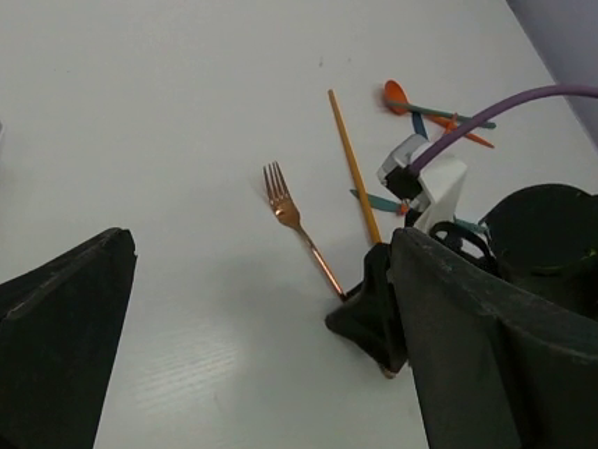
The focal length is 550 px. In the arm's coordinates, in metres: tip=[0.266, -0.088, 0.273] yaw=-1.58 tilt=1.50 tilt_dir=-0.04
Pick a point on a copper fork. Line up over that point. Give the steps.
Copper fork: at (283, 205)
Going straight down, the gripper lands at: (100, 414)
Gap right in the image ~ 0.128 m
Gap up in the image ~ 0.187 m
Image right, in the arm's axes = (cos(yaw), sin(yaw)) = (cos(-1.58), sin(-1.58)) = (-0.009, -1.000)
Image up, in the arm's axes = (-sin(yaw), cos(yaw)) = (1.000, -0.009)
Move = gap right * image right + gap up * image up = 0.128 * (-0.009, -1.000) + 0.187 * (1.000, -0.009) = (0.186, -0.130) m
Target = tip + move = (0.266, -0.088) + (0.186, -0.130) = (0.452, -0.218) m
Length of the move = sqrt(0.186**2 + (-0.130)**2) = 0.227 m
Lined up before the move (within 0.02 m)? 0.227 >= 0.02, so no
